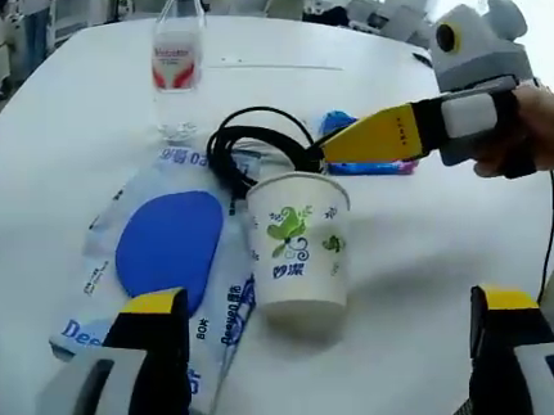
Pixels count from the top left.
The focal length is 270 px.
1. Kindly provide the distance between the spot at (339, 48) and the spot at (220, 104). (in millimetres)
Looks like 553 millimetres.
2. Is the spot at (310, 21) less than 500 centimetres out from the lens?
Yes.
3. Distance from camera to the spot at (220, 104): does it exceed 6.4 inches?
Yes.
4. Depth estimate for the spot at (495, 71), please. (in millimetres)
Close to 121 millimetres.
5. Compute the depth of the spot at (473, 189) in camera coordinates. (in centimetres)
Its depth is about 30.8 centimetres.
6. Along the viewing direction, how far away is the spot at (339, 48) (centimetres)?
The depth is 70.1 centimetres.
